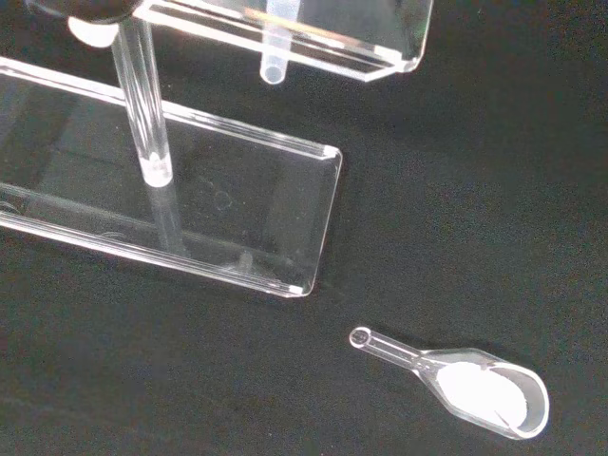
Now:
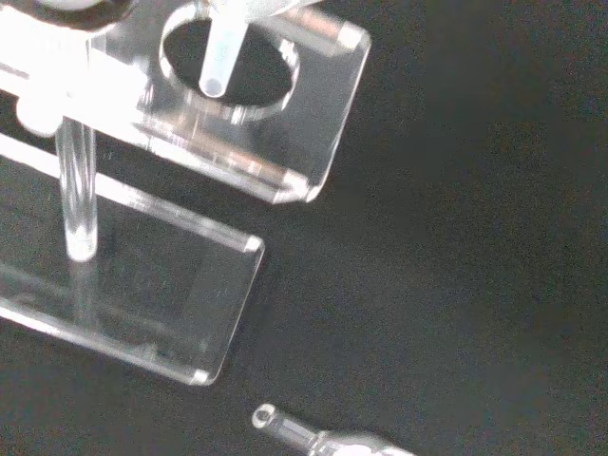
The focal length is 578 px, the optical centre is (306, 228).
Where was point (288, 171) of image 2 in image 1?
[376, 48]
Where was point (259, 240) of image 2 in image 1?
[336, 148]
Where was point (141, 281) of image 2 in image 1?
[221, 202]
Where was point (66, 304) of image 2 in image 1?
[151, 235]
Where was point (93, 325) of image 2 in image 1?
[181, 250]
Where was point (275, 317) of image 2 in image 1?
[362, 227]
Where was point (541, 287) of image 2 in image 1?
out of view
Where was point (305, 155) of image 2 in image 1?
[394, 25]
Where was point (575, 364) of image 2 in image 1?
out of view
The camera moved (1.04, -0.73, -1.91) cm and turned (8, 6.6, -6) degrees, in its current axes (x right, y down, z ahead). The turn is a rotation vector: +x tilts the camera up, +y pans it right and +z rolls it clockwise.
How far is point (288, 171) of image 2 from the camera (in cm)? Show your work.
In image 1: (376, 48)
Lens distortion: small
Corrected for the turn = (376, 48) rotated by (-8, -6.6, 6) degrees = (321, 139)
Shift in x = 321 - 288 = 33 px
Pixels from centre = 321 - 306 = 15 px
Depth = (focal length * move right - pixels from centre * move ahead) / shift = (578 * 1.04 - 15 * (-1.91)) / 33 = (601.12 - (-28.65)) / 33 = 629.77 / 33 = 19.1 cm
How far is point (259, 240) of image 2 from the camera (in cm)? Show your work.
In image 1: (336, 148)
Lens distortion: small
Corrected for the turn = (336, 148) rotated by (-8, -6.6, 6) degrees = (273, 229)
Shift in x = 273 - 259 = 14 px
Pixels from centre = 273 - 306 = -33 px
Depth = (focal length * move right - pixels from centre * move ahead) / shift = (578 * 1.04 - (-33) * (-1.91)) / 14 = (601.12 - 63.03) / 14 = 538.09 / 14 = 38.4 cm
